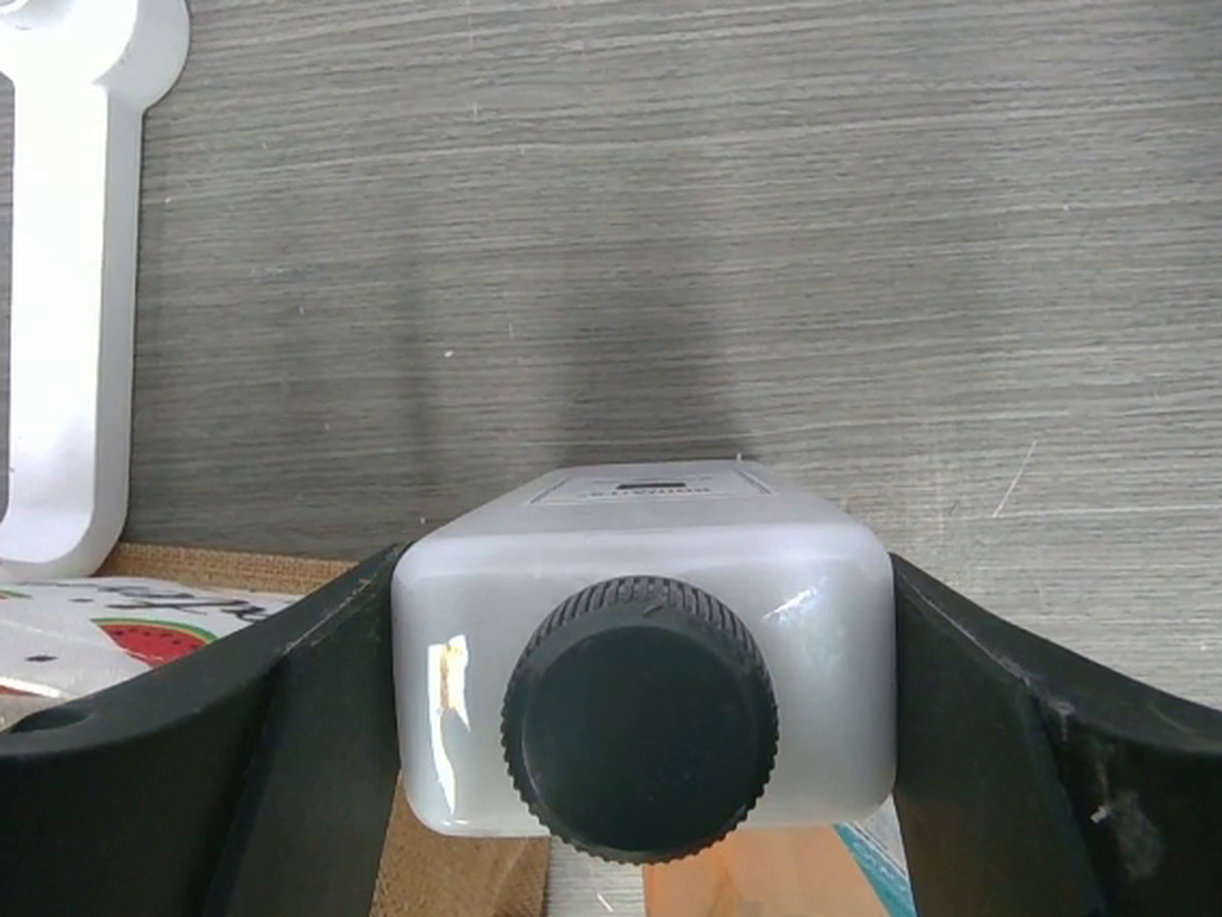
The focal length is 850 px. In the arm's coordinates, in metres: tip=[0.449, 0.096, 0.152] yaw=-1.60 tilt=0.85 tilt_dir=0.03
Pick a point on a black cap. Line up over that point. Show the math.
Black cap: at (641, 714)
Where the gripper would land: (644, 568)
Offset right in the picture ≈ 0.003 m
Offset up in the picture ≈ -0.010 m
Picture right, in the arm's axes = (cos(yaw), sin(yaw)) = (cos(-1.60), sin(-1.60)) = (-0.029, -1.000)
Picture up, in the arm's axes = (-sin(yaw), cos(yaw)) = (1.000, -0.029)
Move = offset right · picture right + offset up · picture up = 0.003 · (-0.029, -1.000) + (-0.010) · (1.000, -0.029) = (-0.010, -0.003) m
New position = tip + move = (0.449, 0.096) + (-0.010, -0.003) = (0.439, 0.093) m
Distance to move = √((-0.010)² + (-0.003)²) = 0.010 m
Lined up to begin with (within 0.02 m)? 0.010 < 0.02, so yes
